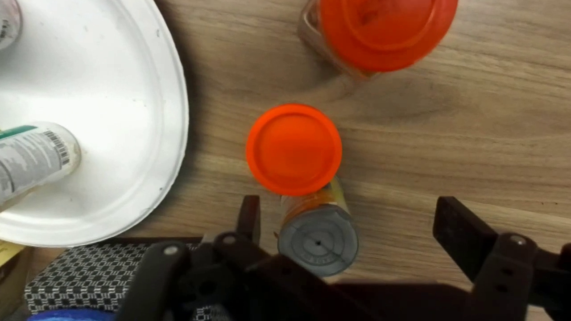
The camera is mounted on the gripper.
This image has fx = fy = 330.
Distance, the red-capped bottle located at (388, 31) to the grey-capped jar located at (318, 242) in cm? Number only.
11.3
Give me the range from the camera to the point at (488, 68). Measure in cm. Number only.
21.0
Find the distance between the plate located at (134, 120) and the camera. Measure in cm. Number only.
22.2
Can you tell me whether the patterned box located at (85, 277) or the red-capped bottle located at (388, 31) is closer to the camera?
red-capped bottle
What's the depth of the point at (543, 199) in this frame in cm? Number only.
23.8
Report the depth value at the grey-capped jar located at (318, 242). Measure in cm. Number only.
17.7
